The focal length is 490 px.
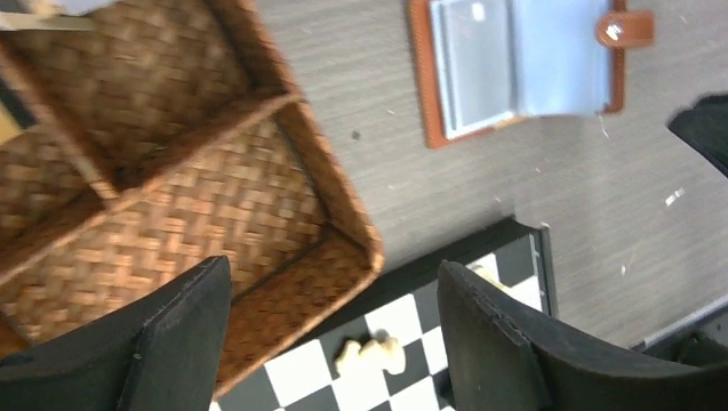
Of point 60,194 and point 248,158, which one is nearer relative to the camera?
point 60,194

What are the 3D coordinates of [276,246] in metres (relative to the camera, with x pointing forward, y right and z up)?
(0.323, -0.058, -0.027)

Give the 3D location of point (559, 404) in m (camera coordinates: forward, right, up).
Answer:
(0.068, 0.026, -0.027)

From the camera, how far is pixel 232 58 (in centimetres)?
28.4

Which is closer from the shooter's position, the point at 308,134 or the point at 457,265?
the point at 457,265

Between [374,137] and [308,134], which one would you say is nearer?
[308,134]

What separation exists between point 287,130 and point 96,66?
0.109 m

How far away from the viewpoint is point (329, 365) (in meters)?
0.323

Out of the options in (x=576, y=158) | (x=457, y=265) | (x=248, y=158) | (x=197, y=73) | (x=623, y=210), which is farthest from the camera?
(x=623, y=210)

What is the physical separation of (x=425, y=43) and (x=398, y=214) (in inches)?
4.73

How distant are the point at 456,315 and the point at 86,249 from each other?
0.779ft

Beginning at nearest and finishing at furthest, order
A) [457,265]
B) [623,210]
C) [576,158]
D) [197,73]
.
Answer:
[457,265] < [197,73] < [576,158] < [623,210]

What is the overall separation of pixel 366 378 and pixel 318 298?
0.311 feet

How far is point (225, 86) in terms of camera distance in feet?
0.937

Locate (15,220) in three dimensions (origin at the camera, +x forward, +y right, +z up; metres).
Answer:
(0.252, -0.186, -0.008)

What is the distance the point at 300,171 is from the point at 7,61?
6.59 inches

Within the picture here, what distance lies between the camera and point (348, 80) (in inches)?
12.67

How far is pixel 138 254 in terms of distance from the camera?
0.945 feet

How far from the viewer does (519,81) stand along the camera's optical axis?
37.0 cm

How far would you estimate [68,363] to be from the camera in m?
0.067

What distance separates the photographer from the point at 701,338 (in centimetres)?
55.6

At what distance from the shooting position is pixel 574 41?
0.345 m

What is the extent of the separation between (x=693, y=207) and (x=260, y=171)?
0.458 metres
